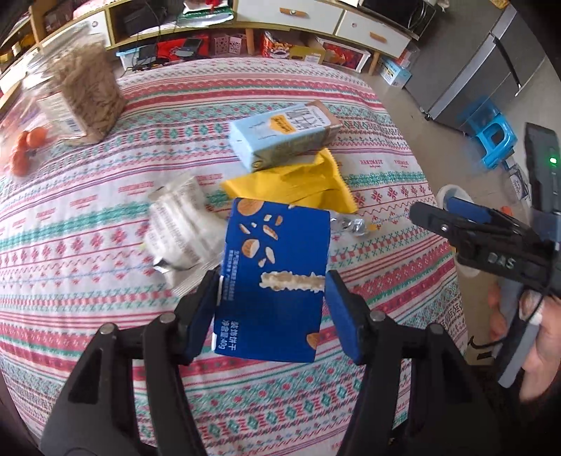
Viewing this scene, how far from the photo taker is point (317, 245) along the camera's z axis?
11.7cm

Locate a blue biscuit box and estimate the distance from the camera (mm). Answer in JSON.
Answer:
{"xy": [277, 267], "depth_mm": 112}

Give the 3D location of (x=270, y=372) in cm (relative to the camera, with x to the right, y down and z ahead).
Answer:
(-0.1, 13.1, 15.3)

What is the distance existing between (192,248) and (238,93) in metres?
0.222

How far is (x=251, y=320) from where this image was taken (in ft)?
0.339

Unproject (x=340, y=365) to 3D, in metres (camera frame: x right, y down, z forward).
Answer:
(0.066, 0.137, 0.162)

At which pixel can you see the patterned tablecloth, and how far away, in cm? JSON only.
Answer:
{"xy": [88, 218], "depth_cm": 16.2}

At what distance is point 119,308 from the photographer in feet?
0.467

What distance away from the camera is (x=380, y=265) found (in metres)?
0.208

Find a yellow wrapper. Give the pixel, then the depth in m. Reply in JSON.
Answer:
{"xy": [295, 186], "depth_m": 0.198}

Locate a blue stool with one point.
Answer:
[494, 137]

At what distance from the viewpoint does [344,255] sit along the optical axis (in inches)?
8.06

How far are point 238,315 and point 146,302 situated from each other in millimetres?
102

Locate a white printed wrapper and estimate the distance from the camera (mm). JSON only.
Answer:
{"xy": [179, 225], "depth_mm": 166}

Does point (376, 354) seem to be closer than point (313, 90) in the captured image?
Yes

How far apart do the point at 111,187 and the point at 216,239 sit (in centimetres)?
13.3

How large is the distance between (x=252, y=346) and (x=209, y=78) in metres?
0.334

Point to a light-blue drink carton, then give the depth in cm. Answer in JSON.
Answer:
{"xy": [281, 139], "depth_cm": 19.6}

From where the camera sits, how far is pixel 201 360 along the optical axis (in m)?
0.146

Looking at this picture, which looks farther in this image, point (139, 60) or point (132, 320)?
point (139, 60)

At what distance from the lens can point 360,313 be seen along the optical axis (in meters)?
0.075

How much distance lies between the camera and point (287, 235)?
11.7 cm

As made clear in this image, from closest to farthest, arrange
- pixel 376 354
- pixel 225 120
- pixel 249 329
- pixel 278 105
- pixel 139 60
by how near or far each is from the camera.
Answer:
1. pixel 376 354
2. pixel 249 329
3. pixel 225 120
4. pixel 278 105
5. pixel 139 60
